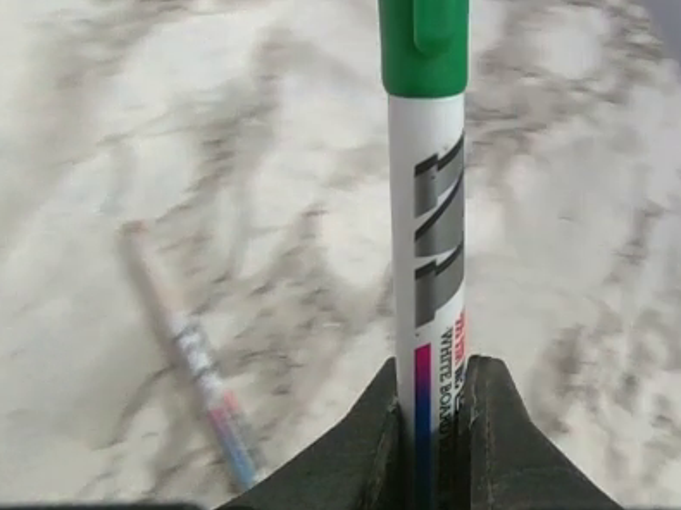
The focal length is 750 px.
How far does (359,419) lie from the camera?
0.360ft

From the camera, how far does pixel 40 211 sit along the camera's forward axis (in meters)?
0.26

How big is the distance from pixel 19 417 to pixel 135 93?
121 millimetres

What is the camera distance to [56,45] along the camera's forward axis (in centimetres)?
27.9

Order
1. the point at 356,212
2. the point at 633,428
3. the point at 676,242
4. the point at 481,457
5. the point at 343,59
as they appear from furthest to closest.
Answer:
the point at 676,242 > the point at 633,428 > the point at 343,59 > the point at 356,212 > the point at 481,457

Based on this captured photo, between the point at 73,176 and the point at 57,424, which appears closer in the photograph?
the point at 57,424

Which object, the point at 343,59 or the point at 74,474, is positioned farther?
the point at 343,59

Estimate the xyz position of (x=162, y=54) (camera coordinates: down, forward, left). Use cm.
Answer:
(-7.6, 30.3, 6.5)

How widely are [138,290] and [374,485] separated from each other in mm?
197

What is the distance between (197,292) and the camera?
0.924ft

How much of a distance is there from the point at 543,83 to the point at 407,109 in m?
0.39

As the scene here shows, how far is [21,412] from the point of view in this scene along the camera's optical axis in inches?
9.37

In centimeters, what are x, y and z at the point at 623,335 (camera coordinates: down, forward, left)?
(4.9, 43.1, -17.1)

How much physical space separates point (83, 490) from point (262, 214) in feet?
0.39

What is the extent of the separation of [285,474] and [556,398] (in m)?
0.32

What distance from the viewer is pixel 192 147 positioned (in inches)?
11.73

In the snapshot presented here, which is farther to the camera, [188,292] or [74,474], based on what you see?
[188,292]

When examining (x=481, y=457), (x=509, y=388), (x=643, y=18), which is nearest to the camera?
(x=481, y=457)

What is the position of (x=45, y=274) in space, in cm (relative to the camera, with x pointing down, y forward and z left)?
(0.7, 25.4, 9.0)

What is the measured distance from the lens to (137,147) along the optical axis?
285 millimetres

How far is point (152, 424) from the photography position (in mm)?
258

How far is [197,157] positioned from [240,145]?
21mm

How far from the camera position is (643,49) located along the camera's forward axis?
0.56 meters
